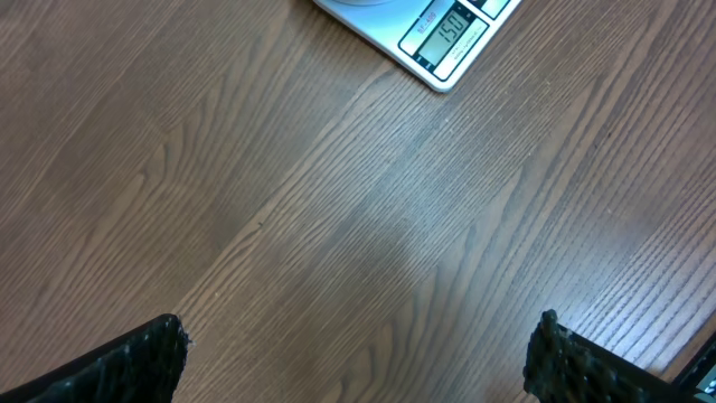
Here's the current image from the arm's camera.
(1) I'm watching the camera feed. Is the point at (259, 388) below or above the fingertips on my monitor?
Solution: below
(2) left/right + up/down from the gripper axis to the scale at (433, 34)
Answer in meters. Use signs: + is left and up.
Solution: -0.068, 0.065
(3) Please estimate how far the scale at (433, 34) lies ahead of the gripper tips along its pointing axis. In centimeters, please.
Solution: 29.2
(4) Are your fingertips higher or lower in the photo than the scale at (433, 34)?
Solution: lower
